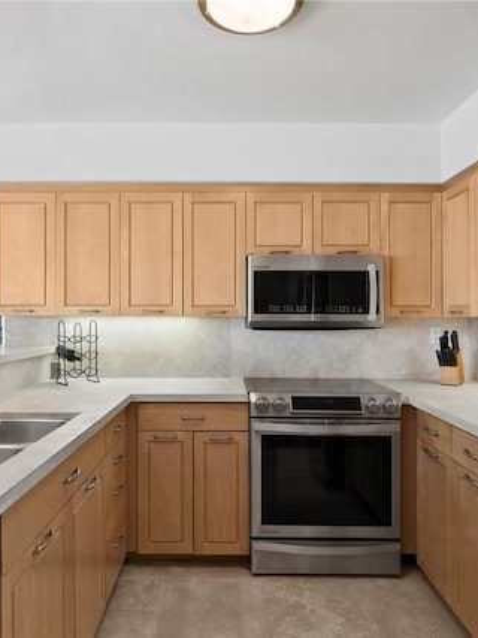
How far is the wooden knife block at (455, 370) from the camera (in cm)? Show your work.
Endpoints: (457, 352), (456, 385)
Actual size ~ 20.7 cm
Size in pixels = sqrt((457 - 456)**2 + (385 - 352)**2) = 33 px
Focal length ~ 480 px
Distance from the camera = focal length * actual size / size in pixels = 480 * 20.7 / 33 = 301.1 cm
